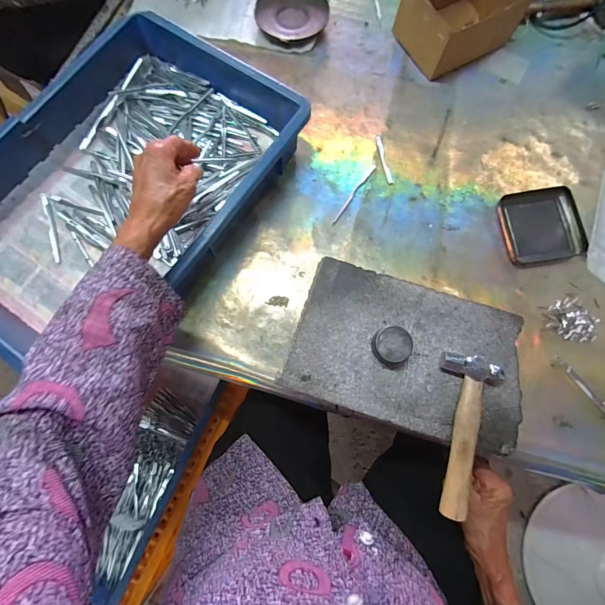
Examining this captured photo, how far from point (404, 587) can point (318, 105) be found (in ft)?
1.945

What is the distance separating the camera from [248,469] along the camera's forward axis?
41.4 cm

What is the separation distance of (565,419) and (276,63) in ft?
2.097

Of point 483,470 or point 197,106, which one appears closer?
point 483,470

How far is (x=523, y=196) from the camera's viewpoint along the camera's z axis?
0.465 m

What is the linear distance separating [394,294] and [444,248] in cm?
13.5

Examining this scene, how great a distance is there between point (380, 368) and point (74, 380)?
10.66 inches

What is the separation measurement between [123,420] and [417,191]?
441mm

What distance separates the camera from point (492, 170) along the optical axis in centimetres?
47.5

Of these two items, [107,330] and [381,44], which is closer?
[107,330]

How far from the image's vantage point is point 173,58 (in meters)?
0.472

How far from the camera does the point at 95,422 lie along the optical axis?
235 millimetres

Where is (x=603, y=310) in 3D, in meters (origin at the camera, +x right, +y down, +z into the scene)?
(0.393, 0.011, 0.429)

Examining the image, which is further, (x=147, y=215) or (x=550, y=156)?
(x=550, y=156)

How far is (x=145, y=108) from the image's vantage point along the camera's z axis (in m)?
0.478

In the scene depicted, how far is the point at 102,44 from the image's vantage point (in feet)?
1.428

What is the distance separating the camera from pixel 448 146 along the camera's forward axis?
0.481m

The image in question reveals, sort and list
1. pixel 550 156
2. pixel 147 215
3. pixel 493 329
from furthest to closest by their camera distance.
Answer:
pixel 550 156 > pixel 493 329 > pixel 147 215

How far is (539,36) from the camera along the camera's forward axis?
0.551 meters

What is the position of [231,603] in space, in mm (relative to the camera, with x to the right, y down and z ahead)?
(-52, 222, 243)

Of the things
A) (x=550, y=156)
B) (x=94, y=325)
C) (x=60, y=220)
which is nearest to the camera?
(x=94, y=325)

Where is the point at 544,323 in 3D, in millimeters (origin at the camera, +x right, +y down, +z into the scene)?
(312, 27, 424)

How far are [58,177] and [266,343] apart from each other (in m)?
0.375
